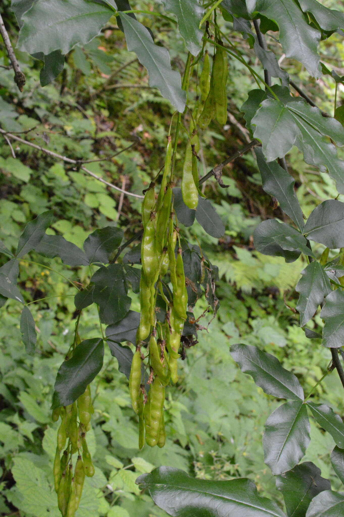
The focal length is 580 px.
Input: For this image, determine the depth of the point at x=160, y=239. Reply in plain English.
Output: The point at x=160, y=239 appears at a camera distance of 39.1 cm.
Input: Please tell me the depth of the green seed pod near x=135, y=381 as seen from the camera. Reply in plain English.
Output: The camera sees the green seed pod near x=135, y=381 at a depth of 40.7 cm.
Input: Tell me which of the hanging pod cluster near x=176, y=309 and the broad green leaf near x=154, y=61 sits nearer to the lens. Reply in plain English.
Output: The hanging pod cluster near x=176, y=309 and the broad green leaf near x=154, y=61 differ in depth, and the closer of them is the broad green leaf.
Input: Say how far the bare twig near x=264, y=47 is from the thin stem near x=179, y=114. Reply in plain English.
Output: The vector from the bare twig near x=264, y=47 to the thin stem near x=179, y=114 has a length of 14.9 cm.
Input: How far away does the thin stem near x=179, y=114 sit from the point where this was shot? Reply in plain English.
Output: The thin stem near x=179, y=114 appears at a camera distance of 37.9 cm.
Input: If I drew a straight line from the hanging pod cluster near x=176, y=309 to the broad green leaf near x=154, y=61, how long would it be? Reply in plain English.
Output: A string stretched from the hanging pod cluster near x=176, y=309 to the broad green leaf near x=154, y=61 would measure 16.7 cm.
Input: Estimate the real-world distance between the green seed pod near x=135, y=381 and the point at x=70, y=37. Reply in plain English.
Output: The green seed pod near x=135, y=381 and the point at x=70, y=37 are 22.7 cm apart.
Input: At what distance from the camera does the bare twig near x=264, y=47 appear? Reply in plain English.
Output: From the viewpoint of this photo, the bare twig near x=264, y=47 is 48.1 cm away.
